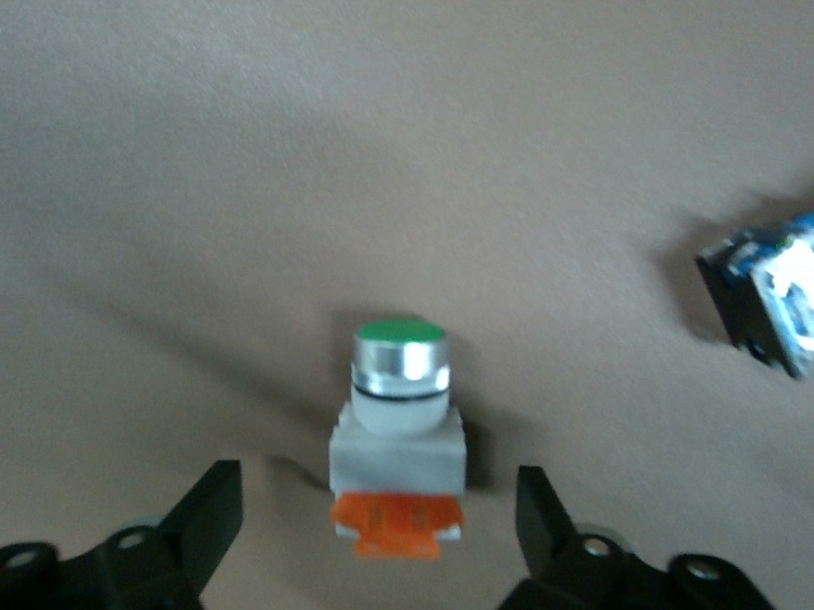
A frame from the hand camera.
The lateral shift required before the jaws line up with the orange block @ (396,439) is 0.007 m to the right.
Aiming the end effector at the orange block @ (396,439) requires, in the camera image, a move up.
